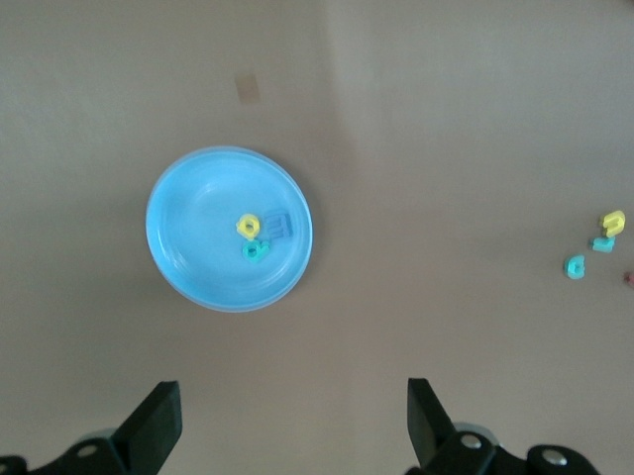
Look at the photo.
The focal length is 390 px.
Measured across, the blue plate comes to 8 inches.
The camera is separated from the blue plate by 19 inches.
